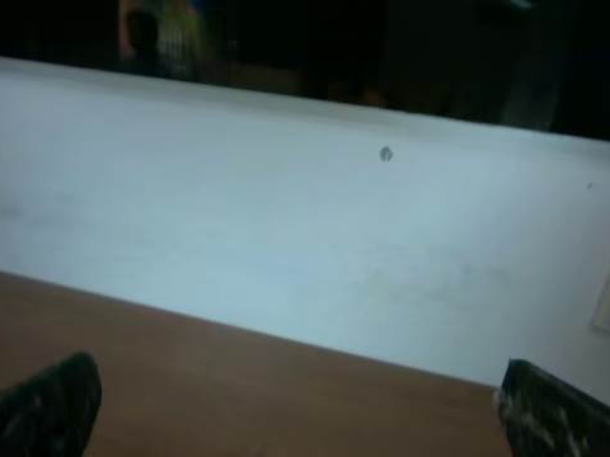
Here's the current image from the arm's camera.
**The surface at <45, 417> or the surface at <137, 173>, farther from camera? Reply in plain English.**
The surface at <137, 173> lies farther out.

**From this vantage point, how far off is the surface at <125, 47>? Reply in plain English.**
The surface at <125, 47> sits about 65.5 centimetres away.

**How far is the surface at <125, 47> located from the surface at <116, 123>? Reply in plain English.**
12.2 centimetres

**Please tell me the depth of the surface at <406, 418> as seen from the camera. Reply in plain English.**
It's about 55.6 centimetres away.

